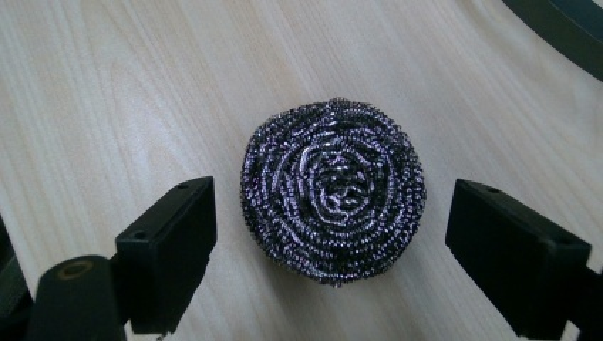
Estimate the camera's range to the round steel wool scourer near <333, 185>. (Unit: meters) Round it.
Estimated at 0.09 m.
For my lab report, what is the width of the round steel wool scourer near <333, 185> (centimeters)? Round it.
About 6 cm, judging by the image.
